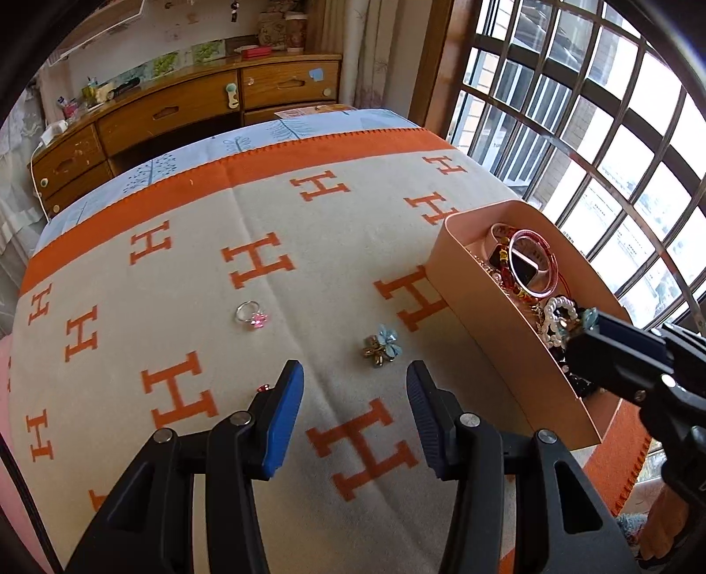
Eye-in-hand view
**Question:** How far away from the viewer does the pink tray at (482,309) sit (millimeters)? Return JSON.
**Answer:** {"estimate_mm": 157}

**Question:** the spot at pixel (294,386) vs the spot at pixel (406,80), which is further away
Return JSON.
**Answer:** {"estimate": "spot at pixel (406,80)"}

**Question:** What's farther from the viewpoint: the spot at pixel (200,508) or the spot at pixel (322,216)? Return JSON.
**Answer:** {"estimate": "spot at pixel (322,216)"}

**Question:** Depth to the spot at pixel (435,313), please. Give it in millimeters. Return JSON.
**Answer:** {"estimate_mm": 181}

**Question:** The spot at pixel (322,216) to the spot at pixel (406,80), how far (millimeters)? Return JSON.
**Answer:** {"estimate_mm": 793}

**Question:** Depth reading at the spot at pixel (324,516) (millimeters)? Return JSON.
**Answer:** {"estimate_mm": 107}

